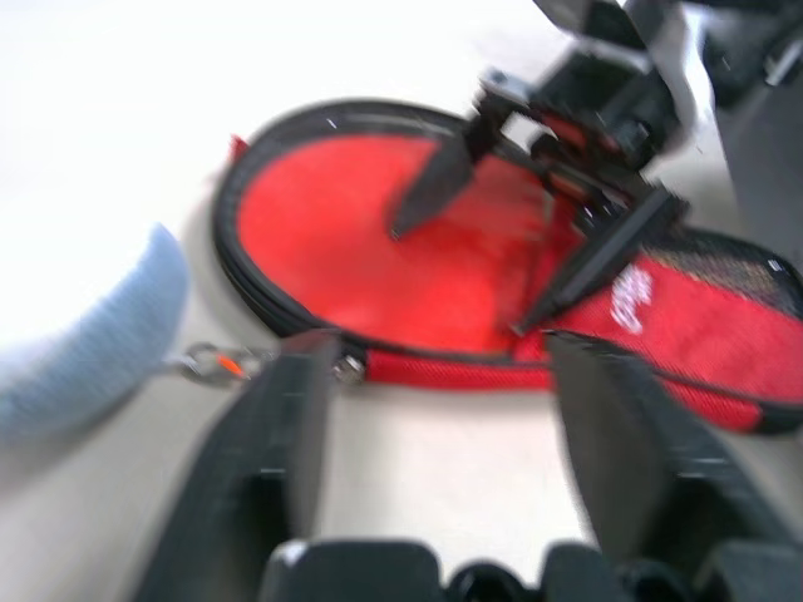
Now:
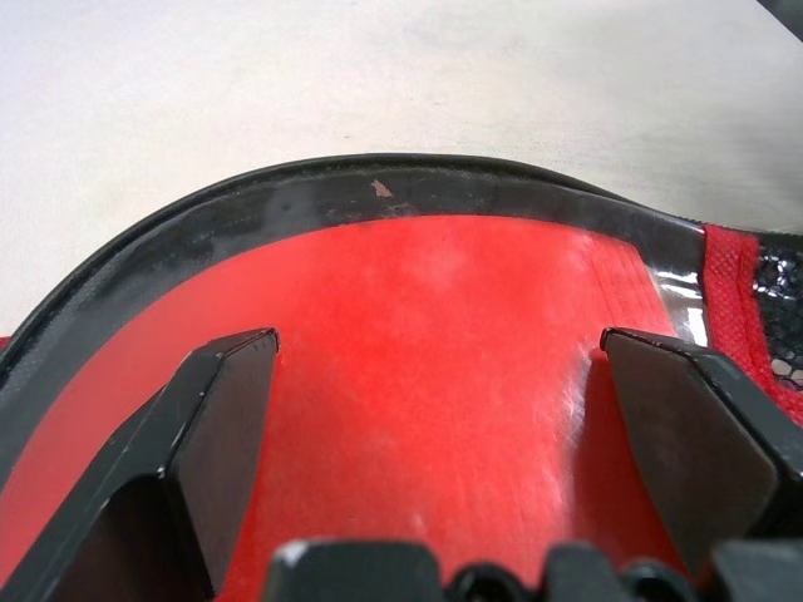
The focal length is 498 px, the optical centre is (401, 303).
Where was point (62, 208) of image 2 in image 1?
[234, 101]
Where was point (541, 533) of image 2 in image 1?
[457, 276]
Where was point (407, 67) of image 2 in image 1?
[453, 69]
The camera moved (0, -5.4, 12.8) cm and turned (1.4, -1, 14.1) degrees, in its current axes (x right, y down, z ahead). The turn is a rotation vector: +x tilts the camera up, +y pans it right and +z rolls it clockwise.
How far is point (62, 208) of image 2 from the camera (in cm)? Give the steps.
Same point in image 1: (234, 101)
Lens distortion: small
Corrected for the turn = (234, 101) rotated by (-1.4, 1, -14.1) degrees = (203, 161)
Parallax in x = 203 - 62 = 141 px
Pixels from centre = 203 - 401 = -198 px
Depth = (focal length · move right - pixels from centre · move ahead) / parallax = (498 · 0 - (-198) · 12.8) / 141 = (0 - (-2534.4)) / 141 = 2534.4 / 141 = 18.0 cm
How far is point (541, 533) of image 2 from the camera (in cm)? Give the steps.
Same point in image 1: (457, 276)
Lens distortion: small
Corrected for the turn = (457, 276) rotated by (-1.4, 1, -14.1) degrees = (459, 274)
Parallax in y = 274 - 533 = -259 px
Pixels from centre = 274 - 303 = -29 px
Depth = (focal length · move down - pixels from centre · move ahead) / parallax = (498 · (-5.4) - (-29) · 12.8) / (-259) = (-2689.2 - (-371.2)) / (-259) = -2318 / (-259) = 8.9 cm
